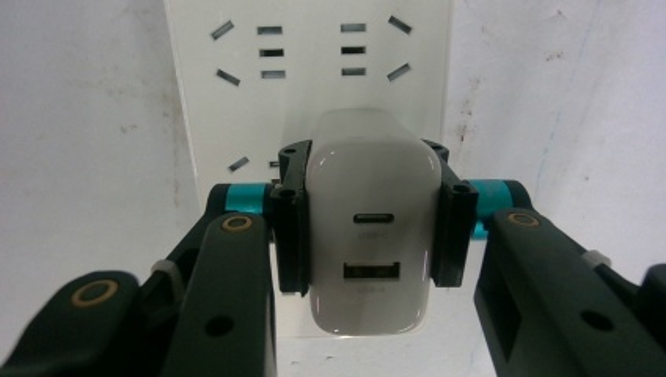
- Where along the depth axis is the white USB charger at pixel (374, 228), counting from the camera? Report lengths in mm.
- Around 88 mm.
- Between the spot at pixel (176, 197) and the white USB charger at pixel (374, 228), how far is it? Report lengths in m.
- Around 0.103 m.
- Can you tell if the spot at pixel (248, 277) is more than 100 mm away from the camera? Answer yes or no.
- no
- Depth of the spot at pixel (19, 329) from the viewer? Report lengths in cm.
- That's 17.5 cm.
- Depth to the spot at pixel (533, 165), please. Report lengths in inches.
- It's about 5.9 in away.
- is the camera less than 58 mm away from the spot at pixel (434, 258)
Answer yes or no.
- no
